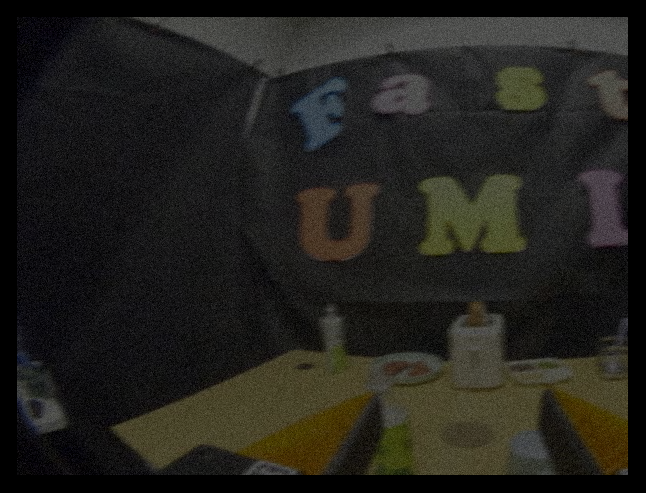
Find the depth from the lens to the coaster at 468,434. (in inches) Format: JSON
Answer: {"estimate_in": 17.1}
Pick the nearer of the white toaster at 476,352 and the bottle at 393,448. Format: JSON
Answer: {"estimate": "bottle"}
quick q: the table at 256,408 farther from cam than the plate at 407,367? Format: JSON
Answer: {"estimate": false}
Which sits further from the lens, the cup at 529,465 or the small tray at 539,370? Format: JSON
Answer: {"estimate": "small tray"}
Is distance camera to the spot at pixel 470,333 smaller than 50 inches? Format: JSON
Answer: {"estimate": true}
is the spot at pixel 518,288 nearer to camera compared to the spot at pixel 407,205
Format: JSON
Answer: {"estimate": true}
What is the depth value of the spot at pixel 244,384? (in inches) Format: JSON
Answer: {"estimate_in": 30.7}
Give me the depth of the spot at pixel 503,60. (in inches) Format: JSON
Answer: {"estimate_in": 38.4}
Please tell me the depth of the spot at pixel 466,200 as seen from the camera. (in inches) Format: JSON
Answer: {"estimate_in": 38.8}
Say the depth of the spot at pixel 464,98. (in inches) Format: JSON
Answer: {"estimate_in": 40.6}
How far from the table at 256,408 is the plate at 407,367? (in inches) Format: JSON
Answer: {"estimate_in": 17.3}
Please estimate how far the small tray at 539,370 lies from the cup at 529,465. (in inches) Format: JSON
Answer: {"estimate_in": 19.3}
